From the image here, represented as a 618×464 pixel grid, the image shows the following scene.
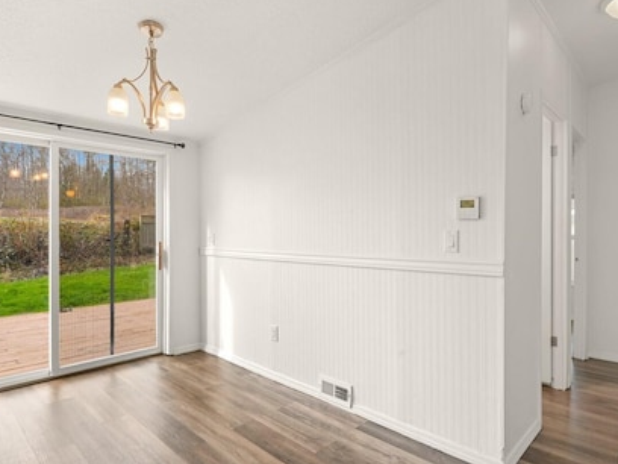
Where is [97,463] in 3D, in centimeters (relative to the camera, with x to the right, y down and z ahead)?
(-118, 129, 218)

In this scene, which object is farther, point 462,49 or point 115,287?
point 115,287

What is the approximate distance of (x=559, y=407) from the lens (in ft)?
8.94

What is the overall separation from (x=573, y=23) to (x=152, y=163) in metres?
3.95

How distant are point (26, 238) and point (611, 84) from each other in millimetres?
5602

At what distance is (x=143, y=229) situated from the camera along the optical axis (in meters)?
4.17

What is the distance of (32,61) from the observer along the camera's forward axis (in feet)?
8.46

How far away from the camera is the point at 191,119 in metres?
3.75

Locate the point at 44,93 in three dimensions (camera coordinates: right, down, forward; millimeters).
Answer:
(-2056, -1082, 3038)

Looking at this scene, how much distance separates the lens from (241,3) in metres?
2.14

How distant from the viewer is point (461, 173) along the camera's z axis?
2.11 metres

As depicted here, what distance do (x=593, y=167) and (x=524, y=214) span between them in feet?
7.37

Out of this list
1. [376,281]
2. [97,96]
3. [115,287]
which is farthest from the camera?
[115,287]

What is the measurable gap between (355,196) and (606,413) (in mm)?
2278

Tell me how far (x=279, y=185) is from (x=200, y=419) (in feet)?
6.14

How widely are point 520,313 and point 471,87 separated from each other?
1.28 metres

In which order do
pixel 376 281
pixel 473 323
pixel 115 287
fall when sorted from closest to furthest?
pixel 473 323 → pixel 376 281 → pixel 115 287

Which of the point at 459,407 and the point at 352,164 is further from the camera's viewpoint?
the point at 352,164

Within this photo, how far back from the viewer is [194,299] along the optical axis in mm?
4404

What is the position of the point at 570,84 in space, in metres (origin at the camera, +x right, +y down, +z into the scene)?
(2.16, -1.22, 3.12)

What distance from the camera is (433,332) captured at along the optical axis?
224 centimetres

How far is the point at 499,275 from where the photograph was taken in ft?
6.42

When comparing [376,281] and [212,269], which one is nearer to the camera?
[376,281]
